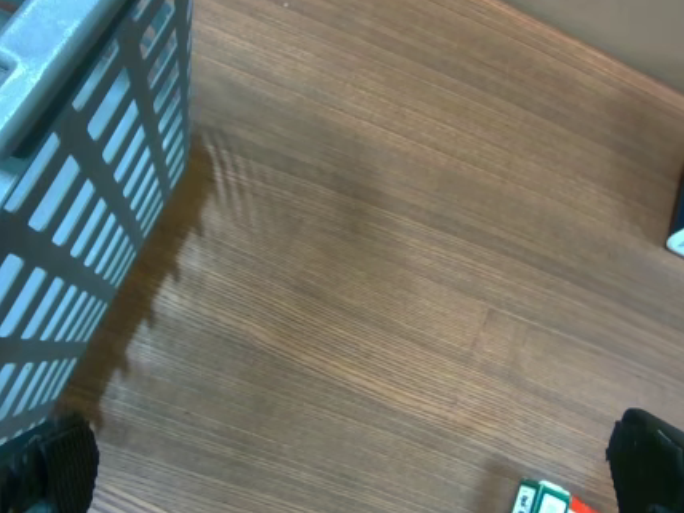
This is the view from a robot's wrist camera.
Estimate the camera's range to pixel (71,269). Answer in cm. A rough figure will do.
Approximately 23 centimeters.
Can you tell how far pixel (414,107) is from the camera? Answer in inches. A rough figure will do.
Approximately 17 inches.
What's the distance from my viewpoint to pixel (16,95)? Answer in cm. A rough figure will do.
Approximately 12 centimeters.
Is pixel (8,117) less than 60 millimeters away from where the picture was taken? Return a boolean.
False
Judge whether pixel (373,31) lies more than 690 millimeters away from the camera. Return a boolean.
False
